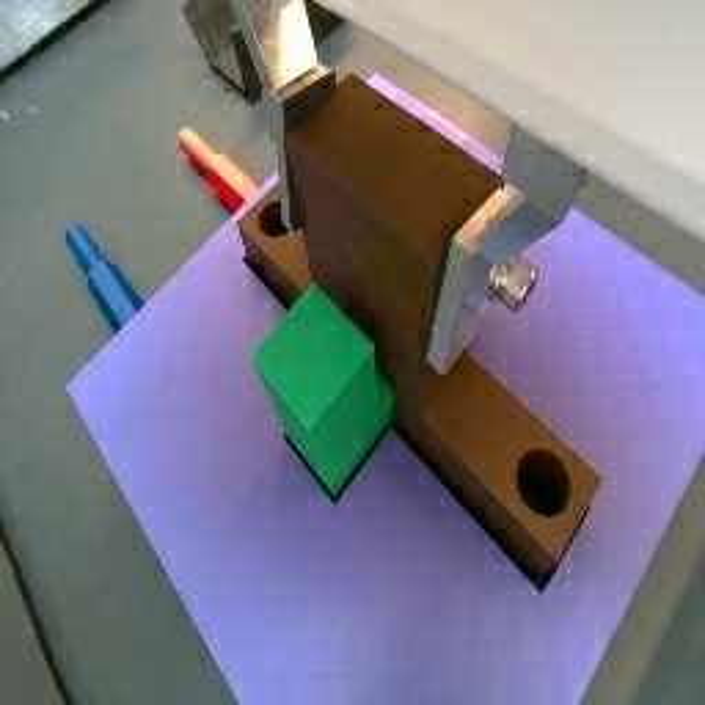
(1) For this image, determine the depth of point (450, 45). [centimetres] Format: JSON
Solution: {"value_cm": 7.0}
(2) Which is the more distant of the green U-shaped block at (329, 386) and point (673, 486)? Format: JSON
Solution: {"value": "point (673, 486)"}
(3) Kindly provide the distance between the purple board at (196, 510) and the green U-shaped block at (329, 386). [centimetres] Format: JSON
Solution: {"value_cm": 8.4}
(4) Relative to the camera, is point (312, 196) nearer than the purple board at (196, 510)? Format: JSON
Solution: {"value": true}
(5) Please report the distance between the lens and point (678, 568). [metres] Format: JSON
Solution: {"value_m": 0.204}
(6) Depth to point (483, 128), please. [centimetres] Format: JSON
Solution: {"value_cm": 32.7}
